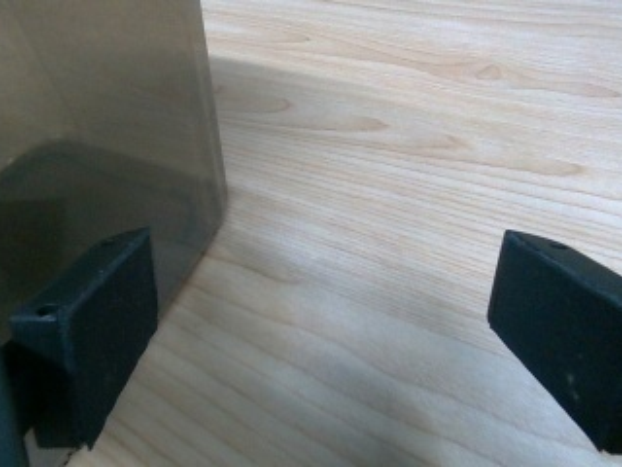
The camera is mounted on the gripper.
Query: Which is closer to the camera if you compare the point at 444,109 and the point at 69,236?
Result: The point at 69,236, by the look of it.
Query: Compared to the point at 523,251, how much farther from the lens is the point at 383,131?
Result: Roughly 11.4 cm farther from the camera.
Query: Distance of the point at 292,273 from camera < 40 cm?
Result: yes
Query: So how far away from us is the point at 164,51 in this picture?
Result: 9.2 cm from the camera.
